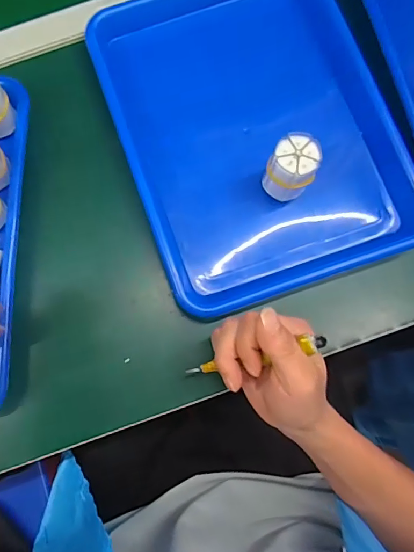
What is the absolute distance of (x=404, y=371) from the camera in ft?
2.591

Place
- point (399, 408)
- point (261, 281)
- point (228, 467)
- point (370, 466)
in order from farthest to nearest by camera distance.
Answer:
1. point (399, 408)
2. point (228, 467)
3. point (261, 281)
4. point (370, 466)

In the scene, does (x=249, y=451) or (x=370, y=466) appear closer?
(x=370, y=466)

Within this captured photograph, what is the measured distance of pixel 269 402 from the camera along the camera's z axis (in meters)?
0.354

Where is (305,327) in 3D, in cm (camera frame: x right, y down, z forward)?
(7.3, 4.0, 34.2)

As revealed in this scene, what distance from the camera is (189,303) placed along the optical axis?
1.266 ft

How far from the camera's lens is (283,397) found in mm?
329

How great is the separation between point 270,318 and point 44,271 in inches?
9.57

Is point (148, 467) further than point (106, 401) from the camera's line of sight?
Yes

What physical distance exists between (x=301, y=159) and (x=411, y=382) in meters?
0.558

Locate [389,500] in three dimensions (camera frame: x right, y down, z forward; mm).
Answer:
(144, 182, 373)

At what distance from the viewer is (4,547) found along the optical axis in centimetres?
62.9

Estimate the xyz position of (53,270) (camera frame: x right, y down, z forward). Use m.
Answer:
(-0.161, -0.006, 0.427)

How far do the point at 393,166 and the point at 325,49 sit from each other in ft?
0.456

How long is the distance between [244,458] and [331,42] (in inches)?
17.98

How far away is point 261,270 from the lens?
422 mm

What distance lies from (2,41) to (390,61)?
0.390 meters

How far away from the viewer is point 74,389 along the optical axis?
43.9 centimetres

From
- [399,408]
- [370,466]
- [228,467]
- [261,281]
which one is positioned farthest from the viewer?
[399,408]

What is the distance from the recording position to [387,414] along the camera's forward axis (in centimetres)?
86.5

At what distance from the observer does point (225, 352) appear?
1.119 ft

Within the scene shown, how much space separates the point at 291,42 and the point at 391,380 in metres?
0.621

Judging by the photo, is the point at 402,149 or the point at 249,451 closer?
the point at 402,149
